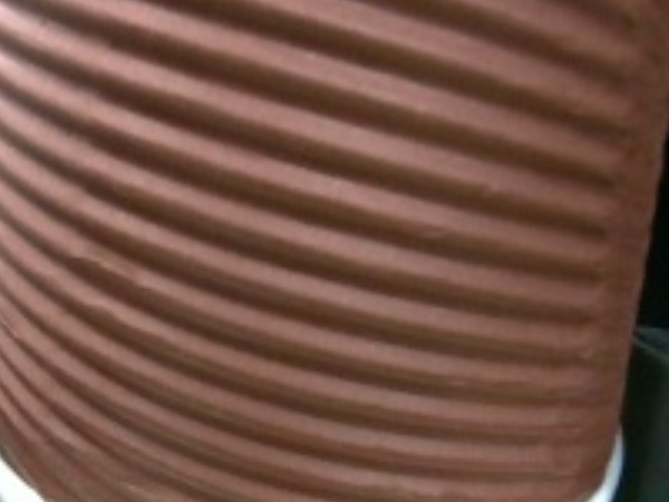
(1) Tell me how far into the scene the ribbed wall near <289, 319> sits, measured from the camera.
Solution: Roughly 5.1 centimetres from the viewpoint.
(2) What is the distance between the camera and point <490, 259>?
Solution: It's roughly 5.4 centimetres from the lens.
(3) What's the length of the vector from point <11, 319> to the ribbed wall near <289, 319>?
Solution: Approximately 2.5 centimetres.
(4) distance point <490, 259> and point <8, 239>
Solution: About 3.7 centimetres.
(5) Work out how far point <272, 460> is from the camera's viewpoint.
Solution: Roughly 5.4 centimetres.
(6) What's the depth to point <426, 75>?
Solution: 4.8 centimetres.
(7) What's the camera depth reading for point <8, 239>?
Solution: Looks like 5.6 centimetres.
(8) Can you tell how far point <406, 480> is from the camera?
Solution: It's 5.7 centimetres away.
